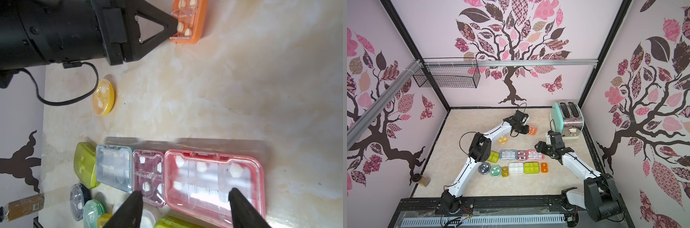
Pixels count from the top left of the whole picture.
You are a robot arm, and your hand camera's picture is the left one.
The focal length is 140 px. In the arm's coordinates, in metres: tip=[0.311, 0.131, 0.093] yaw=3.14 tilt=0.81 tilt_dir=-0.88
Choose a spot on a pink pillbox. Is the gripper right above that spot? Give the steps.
Pink pillbox: pixel (213, 183)
Spot straight below the gripper: (223, 176)
Gap right in the picture ≈ -0.012 m
Gap up in the picture ≈ -0.008 m
Picture right, in the arm's axes = (cos(yaw), sin(yaw)) = (cos(3.14), sin(3.14)) = (-1.000, 0.002)
Picture up, in the arm's axes = (-sin(yaw), cos(yaw)) = (-0.002, -1.000)
Move = gap right · picture right + gap up · picture up = -0.012 · (-1.000, 0.002) + (-0.008) · (-0.002, -1.000) = (0.012, 0.008) m
Target = tip + move = (0.311, 0.131) + (0.012, 0.008) = (0.323, 0.139) m
Length of the move = √(0.012² + 0.008²) = 0.014 m
Lined up (within 0.02 m)? 0.014 < 0.02, so yes
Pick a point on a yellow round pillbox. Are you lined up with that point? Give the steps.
Yellow round pillbox: pixel (103, 97)
Spot straight below the gripper: (223, 176)
Gap right in the picture ≈ -0.257 m
Gap up in the picture ≈ 0.116 m
Picture right, in the arm's axes = (cos(yaw), sin(yaw)) = (cos(3.14), sin(3.14)) = (-1.000, 0.002)
Picture up, in the arm's axes = (-sin(yaw), cos(yaw)) = (-0.002, -1.000)
Move = gap right · picture right + gap up · picture up = -0.257 · (-1.000, 0.002) + 0.116 · (-0.002, -1.000) = (0.257, -0.117) m
Target = tip + move = (0.311, 0.131) + (0.257, -0.117) = (0.568, 0.014) m
Length of the move = √(0.257² + (-0.117)²) = 0.282 m
Lined up (within 0.02 m)? 0.282 ≥ 0.02, so no
